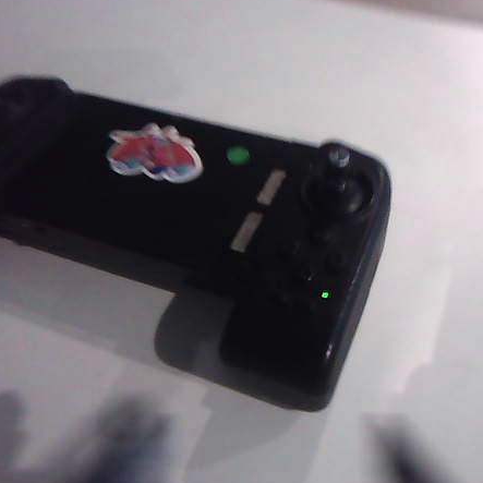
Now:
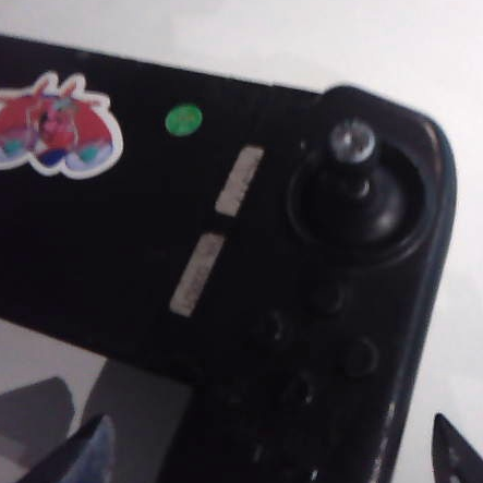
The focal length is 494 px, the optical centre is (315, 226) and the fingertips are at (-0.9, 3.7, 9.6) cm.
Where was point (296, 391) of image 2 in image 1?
[304, 273]
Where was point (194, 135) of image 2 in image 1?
[244, 164]
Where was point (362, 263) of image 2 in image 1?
[340, 221]
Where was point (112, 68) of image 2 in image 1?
[194, 126]
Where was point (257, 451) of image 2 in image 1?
[285, 297]
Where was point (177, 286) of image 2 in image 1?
[234, 237]
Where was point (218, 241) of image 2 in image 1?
[259, 216]
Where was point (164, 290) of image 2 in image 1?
[226, 240]
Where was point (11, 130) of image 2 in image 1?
[129, 153]
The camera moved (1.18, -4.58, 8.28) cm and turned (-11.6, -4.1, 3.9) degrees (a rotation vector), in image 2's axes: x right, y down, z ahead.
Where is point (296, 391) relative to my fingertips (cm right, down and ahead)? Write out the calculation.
In image 1: (304, 273)
Lens distortion: small
With the camera's turn undone = (304, 273) rotated by (11.6, 4.1, -3.9) degrees = (339, 172)
Parallax in y = 172 - 391 = -219 px
Pixels from centre = 172 - 226 = -54 px
Depth = (focal length * move down - pixels from centre * move ahead) / parallax = (494 * (-4.58) - (-54) * 8.28) / (-219) = (-2262.52 - (-447.12)) / (-219) = -1815.4 / (-219) = 8.3 cm
Right of the camera = (x - centre x) * depth / focal length = (296 - 315) * 8.3 / 494 = -0.3 cm
Down from the camera = (y - centre y) * depth / focal length = (391 - 226) * 8.3 / 494 = 2.8 cm
Offset = (right, down, depth) - fingertips = (-0.3, 2.8, 8.3) - (-0.9, 3.7, 9.6) = (0.6, -0.9, -1.3) cm
Would closing now pinch that exact spot? maybe
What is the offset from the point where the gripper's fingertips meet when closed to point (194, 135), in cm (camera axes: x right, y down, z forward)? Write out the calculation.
In image 1: (244, 164)
Lens distortion: small
With the camera's turn undone = (244, 164) rotated by (11.6, 4.1, -3.9) degrees = (270, 63)
Parallax in x = 270 - 194 = 76 px
Pixels from centre = 270 - 315 = -45 px
Depth = (focal length * move right - pixels from centre * move ahead) / parallax = (494 * 1.18 - (-45) * 8.28) / 76 = (582.92 - (-372.6)) / 76 = 955.52 / 76 = 12.6 cm
Right of the camera = (x - centre x) * depth / focal length = (194 - 315) * 12.6 / 494 = -3.1 cm
Down from the camera = (y - centre y) * depth / focal length = (135 - 226) * 12.6 / 494 = -2.3 cm
Offset = (right, down, depth) - fingertips = (-3.1, -2.3, 12.6) - (-0.9, 3.7, 9.6) = (-2.2, -6.0, 3.0) cm
Would closing now pinch that exact spot? no
